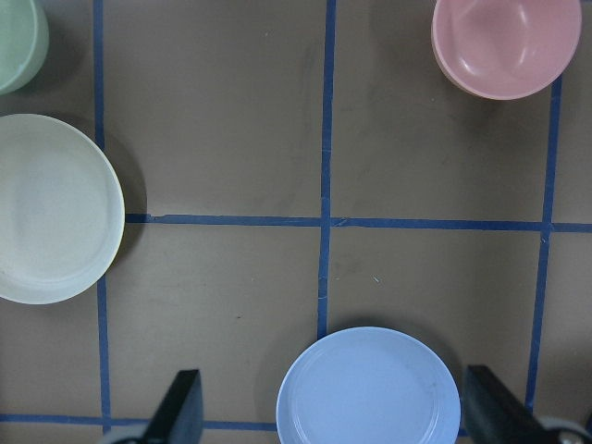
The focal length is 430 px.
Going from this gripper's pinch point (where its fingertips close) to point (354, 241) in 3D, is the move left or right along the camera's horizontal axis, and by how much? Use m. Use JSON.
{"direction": "right", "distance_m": 0.050}

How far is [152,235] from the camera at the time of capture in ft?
1.559

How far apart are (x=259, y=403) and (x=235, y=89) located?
0.353 m

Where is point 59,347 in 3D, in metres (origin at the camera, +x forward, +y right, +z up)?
(0.493, -0.274, -0.144)

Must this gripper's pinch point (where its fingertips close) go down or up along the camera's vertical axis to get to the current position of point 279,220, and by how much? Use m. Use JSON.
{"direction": "up", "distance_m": 0.059}

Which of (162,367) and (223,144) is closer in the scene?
(223,144)

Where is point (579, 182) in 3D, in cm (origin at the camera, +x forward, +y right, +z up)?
(45.9, 30.1, 4.2)

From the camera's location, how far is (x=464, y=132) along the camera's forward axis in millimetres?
456

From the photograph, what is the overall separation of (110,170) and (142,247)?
0.297ft

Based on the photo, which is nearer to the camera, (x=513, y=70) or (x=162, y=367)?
(x=513, y=70)

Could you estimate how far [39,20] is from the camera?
40.5cm

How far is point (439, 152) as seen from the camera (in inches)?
18.07

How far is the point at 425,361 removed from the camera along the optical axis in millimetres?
473

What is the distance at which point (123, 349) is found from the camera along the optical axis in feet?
1.613

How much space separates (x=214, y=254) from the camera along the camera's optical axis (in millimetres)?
477

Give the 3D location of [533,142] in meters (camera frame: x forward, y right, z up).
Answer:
(0.456, 0.250, 0.084)

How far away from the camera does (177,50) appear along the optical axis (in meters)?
0.454

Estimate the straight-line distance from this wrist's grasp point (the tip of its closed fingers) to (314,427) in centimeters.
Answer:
37.7

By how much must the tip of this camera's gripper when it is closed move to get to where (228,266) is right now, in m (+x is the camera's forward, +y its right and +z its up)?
(0.318, -0.088, 0.008)

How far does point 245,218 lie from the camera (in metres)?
0.471

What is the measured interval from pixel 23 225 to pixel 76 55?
19.4 centimetres

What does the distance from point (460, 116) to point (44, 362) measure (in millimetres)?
540

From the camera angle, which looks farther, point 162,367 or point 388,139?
point 162,367

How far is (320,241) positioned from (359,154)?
0.338 ft

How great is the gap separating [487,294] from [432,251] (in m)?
0.078
